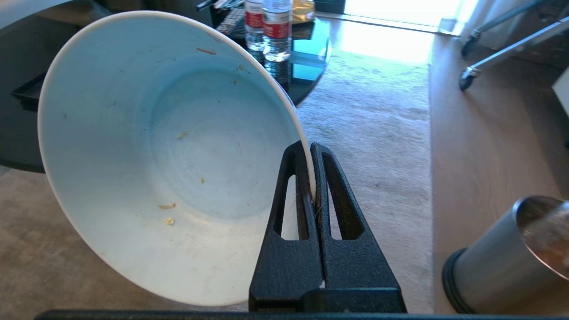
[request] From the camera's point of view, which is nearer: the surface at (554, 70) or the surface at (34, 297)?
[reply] The surface at (34, 297) is closest.
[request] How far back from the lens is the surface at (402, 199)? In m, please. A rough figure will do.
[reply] 0.95 m from the camera.
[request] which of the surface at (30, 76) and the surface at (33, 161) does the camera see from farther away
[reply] Probably the surface at (30, 76).
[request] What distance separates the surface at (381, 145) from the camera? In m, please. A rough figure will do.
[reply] Around 1.12 m.
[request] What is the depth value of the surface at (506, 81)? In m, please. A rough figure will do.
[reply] Approximately 1.40 m.
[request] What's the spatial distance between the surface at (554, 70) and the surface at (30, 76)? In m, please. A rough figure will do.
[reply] I get 2.12 m.
